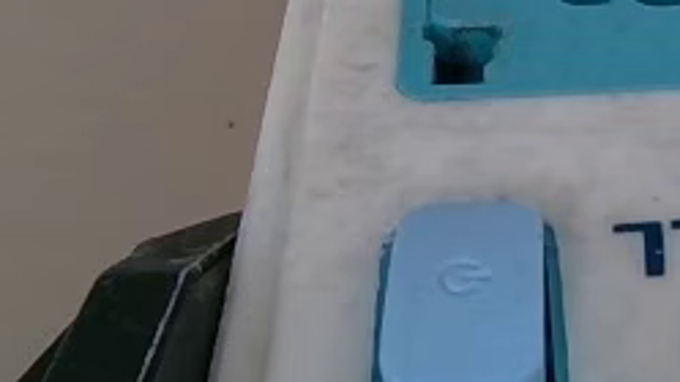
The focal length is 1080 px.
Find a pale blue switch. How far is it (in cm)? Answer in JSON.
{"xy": [462, 301], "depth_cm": 7.1}
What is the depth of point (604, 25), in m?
0.101
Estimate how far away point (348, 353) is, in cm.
7.2
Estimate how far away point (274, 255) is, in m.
0.079
